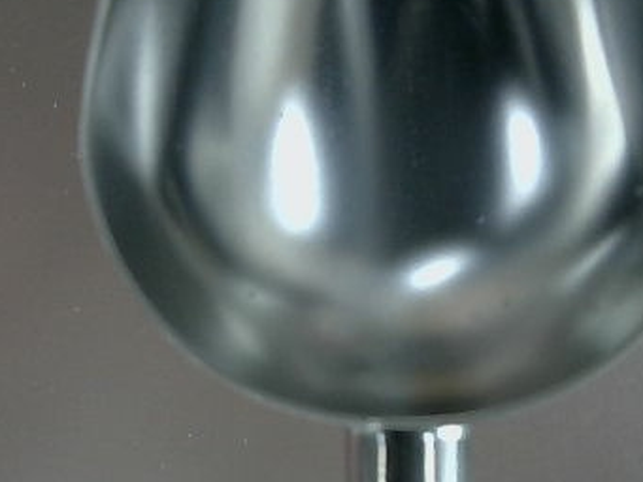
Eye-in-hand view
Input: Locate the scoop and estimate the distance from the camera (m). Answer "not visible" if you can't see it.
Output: [400, 136], 0.13 m
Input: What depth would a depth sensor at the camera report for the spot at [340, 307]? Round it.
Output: Approx. 0.13 m.
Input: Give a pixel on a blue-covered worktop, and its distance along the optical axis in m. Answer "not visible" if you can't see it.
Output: not visible
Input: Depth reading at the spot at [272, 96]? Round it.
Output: Approx. 0.13 m.
